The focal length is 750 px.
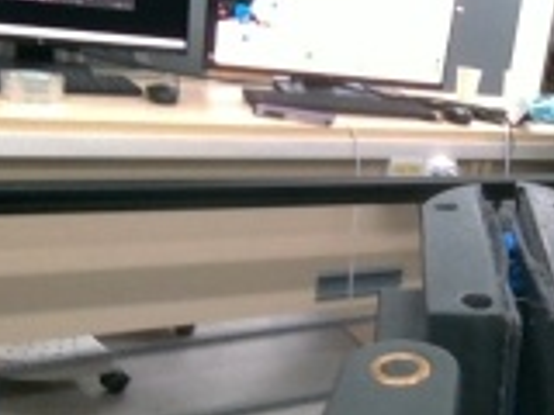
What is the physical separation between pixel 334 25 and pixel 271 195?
798 millimetres

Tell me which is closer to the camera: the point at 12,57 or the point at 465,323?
the point at 465,323

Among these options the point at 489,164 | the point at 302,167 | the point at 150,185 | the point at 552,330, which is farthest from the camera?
the point at 489,164

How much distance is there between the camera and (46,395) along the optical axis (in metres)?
1.861

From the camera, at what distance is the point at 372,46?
1.852 metres

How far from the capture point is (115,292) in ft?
4.856

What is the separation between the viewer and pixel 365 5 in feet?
5.937

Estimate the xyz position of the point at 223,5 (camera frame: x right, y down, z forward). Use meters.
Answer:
(-0.112, -0.455, 1.742)

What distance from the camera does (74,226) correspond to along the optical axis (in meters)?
1.417

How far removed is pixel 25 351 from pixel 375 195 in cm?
99.8

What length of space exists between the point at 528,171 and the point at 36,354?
1.198m

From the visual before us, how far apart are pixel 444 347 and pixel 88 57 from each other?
178.0 centimetres

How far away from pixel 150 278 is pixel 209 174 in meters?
0.235

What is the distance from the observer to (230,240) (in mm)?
1532

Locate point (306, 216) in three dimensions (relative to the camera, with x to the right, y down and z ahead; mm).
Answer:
(67, 18, 1576)

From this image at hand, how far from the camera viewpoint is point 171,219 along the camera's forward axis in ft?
4.846

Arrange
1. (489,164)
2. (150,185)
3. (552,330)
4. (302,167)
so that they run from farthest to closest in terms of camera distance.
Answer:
(489,164) > (302,167) > (150,185) > (552,330)

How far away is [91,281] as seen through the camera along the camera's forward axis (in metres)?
1.459

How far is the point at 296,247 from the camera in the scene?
5.208 ft

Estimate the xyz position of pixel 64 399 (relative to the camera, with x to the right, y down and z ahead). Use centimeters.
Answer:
(-47.3, 44.1, 184.1)

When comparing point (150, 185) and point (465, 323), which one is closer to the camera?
point (465, 323)

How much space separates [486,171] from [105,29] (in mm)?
879
